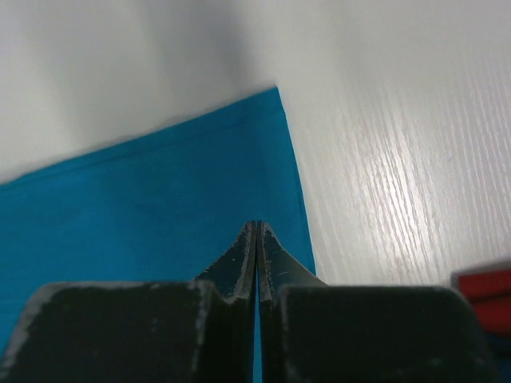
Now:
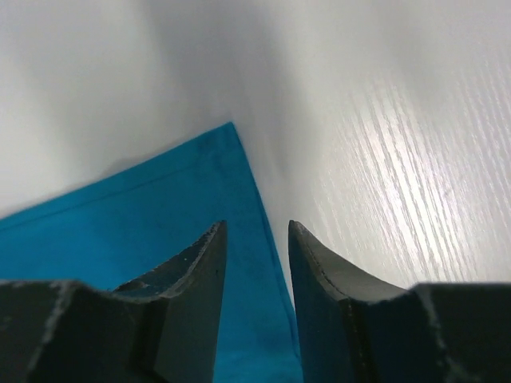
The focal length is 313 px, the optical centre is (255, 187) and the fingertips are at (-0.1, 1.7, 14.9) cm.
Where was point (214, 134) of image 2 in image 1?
[260, 97]
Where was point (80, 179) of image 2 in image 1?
[129, 132]
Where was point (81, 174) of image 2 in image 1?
[131, 128]
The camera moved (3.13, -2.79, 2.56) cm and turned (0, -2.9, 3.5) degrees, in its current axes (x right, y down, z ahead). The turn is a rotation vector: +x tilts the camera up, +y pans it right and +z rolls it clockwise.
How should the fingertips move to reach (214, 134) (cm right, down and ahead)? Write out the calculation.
Same point in image 1: (260, 97)
Lens distortion: small
Without the rotation = (260, 97) rotated by (0, 2.9, -3.5) degrees = (270, 96)
Shift in x = 270 - 214 = 56 px
Pixels from centre = 270 - 255 = 15 px
Depth = (focal length * move right - pixels from centre * move ahead) / shift = (313 * 3.13 - 15 * 2.56) / 56 = (979.69 - 38.4) / 56 = 941.29 / 56 = 16.8 cm
Right of the camera = (x - centre x) * depth / focal length = (214 - 255) * 16.8 / 313 = -2.2 cm
Down from the camera = (y - centre y) * depth / focal length = (134 - 187) * 16.8 / 313 = -2.8 cm
From the fingertips = (right, down, depth) - fingertips = (-2.2, -2.8, 16.8) - (-0.1, 1.7, 14.9) = (-2.1, -4.5, 1.9) cm
Between the fingers? no
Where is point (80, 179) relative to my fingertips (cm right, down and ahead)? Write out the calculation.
Same point in image 1: (129, 132)
Lens distortion: small
Without the rotation = (129, 132) rotated by (0, 2.9, -3.5) degrees = (144, 140)
Shift in x = 144 - 80 = 64 px
Pixels from centre = 144 - 255 = -111 px
Depth = (focal length * move right - pixels from centre * move ahead) / shift = (313 * 3.13 - (-111) * 2.56) / 64 = (979.69 - (-284.16)) / 64 = 1263.85 / 64 = 19.7 cm
Right of the camera = (x - centre x) * depth / focal length = (80 - 255) * 19.7 / 313 = -11.0 cm
Down from the camera = (y - centre y) * depth / focal length = (179 - 187) * 19.7 / 313 = -0.5 cm
From the fingertips = (right, down, depth) - fingertips = (-11.0, -0.5, 19.7) - (-0.1, 1.7, 14.9) = (-10.9, -2.2, 4.8) cm
Between the fingers? no
